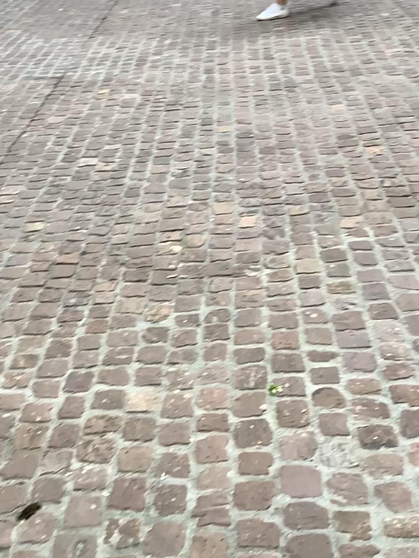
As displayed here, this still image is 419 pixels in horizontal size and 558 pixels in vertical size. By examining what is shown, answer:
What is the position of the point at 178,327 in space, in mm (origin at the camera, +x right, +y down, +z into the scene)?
(-103, 163, 2554)

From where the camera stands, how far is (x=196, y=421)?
7.04 feet

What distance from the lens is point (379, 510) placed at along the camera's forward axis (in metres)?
1.81

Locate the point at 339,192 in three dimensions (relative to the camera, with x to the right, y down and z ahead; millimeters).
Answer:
(573, -384, 3354)

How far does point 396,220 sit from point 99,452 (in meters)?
1.62

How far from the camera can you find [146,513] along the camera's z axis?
6.14ft

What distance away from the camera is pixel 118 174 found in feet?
12.3

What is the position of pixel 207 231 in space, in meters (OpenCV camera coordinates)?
(-0.01, -0.20, 3.13)

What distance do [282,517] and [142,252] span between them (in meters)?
1.44

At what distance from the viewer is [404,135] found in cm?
390

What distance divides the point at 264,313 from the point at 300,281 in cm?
23

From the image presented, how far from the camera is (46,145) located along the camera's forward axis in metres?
4.19

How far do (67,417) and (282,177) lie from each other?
177 centimetres

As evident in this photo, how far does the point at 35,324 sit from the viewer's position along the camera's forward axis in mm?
2640

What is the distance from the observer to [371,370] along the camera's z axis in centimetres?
226

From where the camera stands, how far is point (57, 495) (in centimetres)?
194
